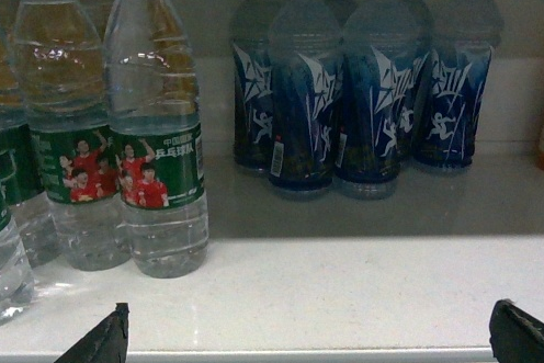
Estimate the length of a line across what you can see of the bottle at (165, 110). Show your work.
Actual size ~ 5.8 cm
Edge pixels: (110, 117), (198, 107)
Apparent size = sqrt((198 - 110)**2 + (117 - 107)**2) = 89 px
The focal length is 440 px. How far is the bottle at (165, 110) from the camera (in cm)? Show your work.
Depth = focal length * actual size / apparent size = 440 * 5.8 / 89 = 28.7 cm
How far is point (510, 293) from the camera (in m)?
0.33
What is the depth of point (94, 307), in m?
0.31
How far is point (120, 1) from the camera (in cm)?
25.8
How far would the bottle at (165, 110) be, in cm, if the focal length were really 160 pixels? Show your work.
Depth = focal length * actual size / apparent size = 160 * 5.8 / 89 = 10.4 cm
